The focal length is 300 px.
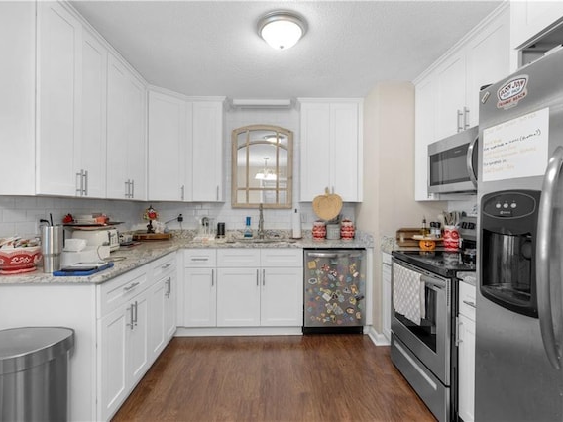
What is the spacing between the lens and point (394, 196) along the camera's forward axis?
3035 millimetres

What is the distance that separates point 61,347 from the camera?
4.71 feet

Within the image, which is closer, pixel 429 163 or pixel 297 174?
pixel 429 163

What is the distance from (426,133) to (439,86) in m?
0.39

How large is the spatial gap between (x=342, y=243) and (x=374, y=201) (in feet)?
1.75

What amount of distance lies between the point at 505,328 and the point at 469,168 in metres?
1.04

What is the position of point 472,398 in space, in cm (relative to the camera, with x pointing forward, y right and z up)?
(169, 103, -102)

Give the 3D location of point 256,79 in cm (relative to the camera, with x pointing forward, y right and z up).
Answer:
(300, -25, 130)

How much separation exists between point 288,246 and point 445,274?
5.25ft

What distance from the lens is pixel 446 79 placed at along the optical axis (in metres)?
2.52

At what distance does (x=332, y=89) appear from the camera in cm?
326

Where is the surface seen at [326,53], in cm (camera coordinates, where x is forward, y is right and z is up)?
(250, 37, 128)

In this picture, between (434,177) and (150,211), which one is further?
(150,211)

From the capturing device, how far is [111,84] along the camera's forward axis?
8.00 feet

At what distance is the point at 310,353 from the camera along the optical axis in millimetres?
2781

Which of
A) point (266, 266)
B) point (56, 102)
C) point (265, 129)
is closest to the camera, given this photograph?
point (56, 102)

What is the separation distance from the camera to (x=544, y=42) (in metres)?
1.42

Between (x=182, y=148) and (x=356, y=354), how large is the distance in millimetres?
2780

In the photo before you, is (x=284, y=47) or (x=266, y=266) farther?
(x=266, y=266)

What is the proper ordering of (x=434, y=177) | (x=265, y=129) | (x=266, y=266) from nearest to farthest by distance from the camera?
1. (x=434, y=177)
2. (x=266, y=266)
3. (x=265, y=129)

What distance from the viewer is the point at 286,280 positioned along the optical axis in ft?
10.4

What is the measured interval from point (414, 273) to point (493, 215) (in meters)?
1.00

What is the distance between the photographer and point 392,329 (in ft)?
8.51
